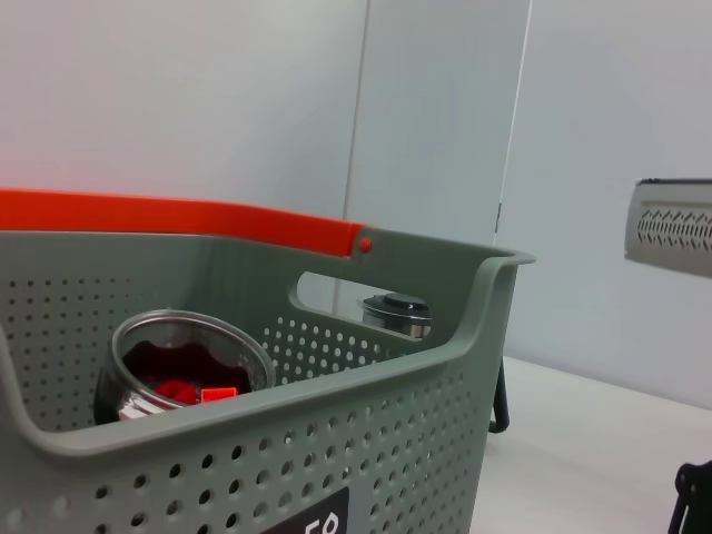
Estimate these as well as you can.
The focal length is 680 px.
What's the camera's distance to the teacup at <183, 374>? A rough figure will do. Its depth is about 34 centimeters.
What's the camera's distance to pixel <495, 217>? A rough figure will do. Its depth is about 96 centimeters.
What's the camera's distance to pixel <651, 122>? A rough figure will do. Its depth is about 84 centimeters.
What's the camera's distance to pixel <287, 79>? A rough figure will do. Its depth is about 55 centimeters.
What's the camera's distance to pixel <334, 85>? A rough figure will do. Its depth is about 60 centimeters.
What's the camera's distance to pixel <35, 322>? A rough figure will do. Its depth is about 40 centimeters.
